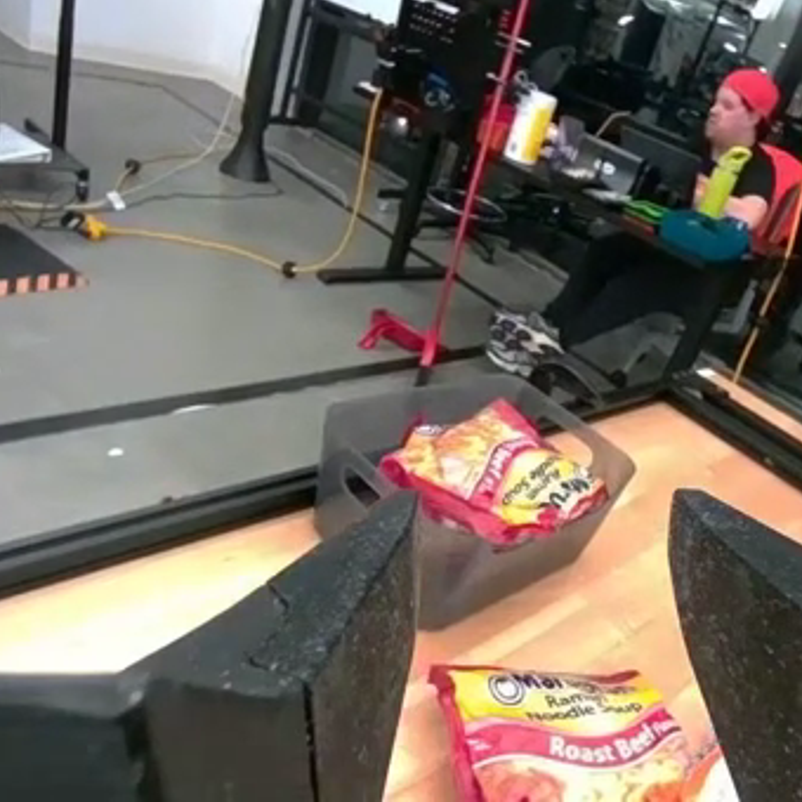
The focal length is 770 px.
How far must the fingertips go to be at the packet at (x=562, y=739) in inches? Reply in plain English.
Close to 11.9 inches.

